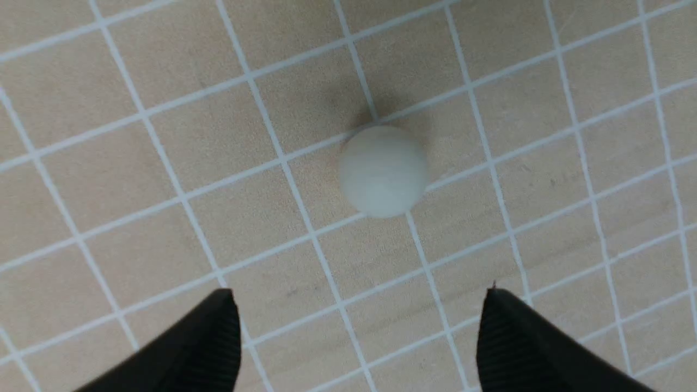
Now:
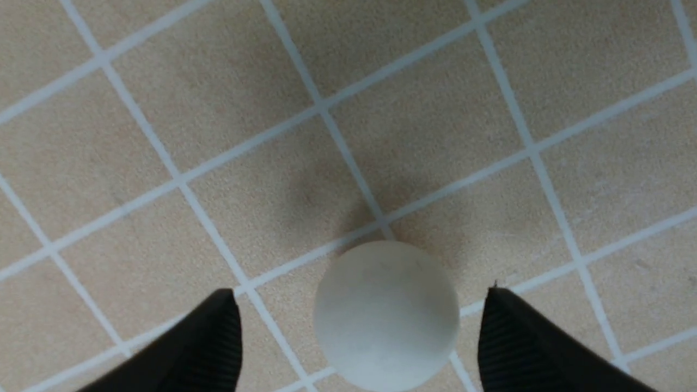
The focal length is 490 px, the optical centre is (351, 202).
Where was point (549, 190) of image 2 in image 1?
[477, 113]
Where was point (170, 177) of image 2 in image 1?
[242, 73]
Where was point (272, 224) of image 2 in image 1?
[306, 115]
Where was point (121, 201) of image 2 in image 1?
[204, 85]
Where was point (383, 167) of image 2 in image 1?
[381, 85]
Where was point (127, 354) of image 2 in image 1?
[185, 203]
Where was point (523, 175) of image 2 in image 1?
[463, 101]
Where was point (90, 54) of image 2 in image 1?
out of view
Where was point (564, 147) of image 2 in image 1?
[487, 87]
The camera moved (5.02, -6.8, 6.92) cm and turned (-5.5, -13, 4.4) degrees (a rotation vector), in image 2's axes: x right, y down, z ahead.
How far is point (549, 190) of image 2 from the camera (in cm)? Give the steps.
Match in image 1: (477, 113)
Lens distortion: small
Corrected for the turn = (477, 113) rotated by (5.5, 13, -4.4) degrees = (600, 38)
Shift in y = 38 − 190 = -152 px
Pixels from centre = 38 − 202 = -164 px
Depth = (focal length × move down − pixels from centre × move ahead) / shift = (490 × (-6.8) − (-164) × 6.92) / (-152) = (-3332 − (-1134.88)) / (-152) = -2197.12 / (-152) = 14.5 cm
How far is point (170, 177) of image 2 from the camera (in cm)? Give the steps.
Match in image 1: (242, 73)
Lens distortion: small
Corrected for the turn = (242, 73) rotated by (5.5, 13, -4.4) degrees = (342, 30)
Shift in x = 342 − 170 = 172 px
Pixels from centre = 342 − 351 = -9 px
Depth = (focal length × move right − pixels from centre × move ahead) / shift = (490 × 5.02 − (-9) × 6.92) / 172 = (2459.8 − (-62.28)) / 172 = 2522.08 / 172 = 14.7 cm
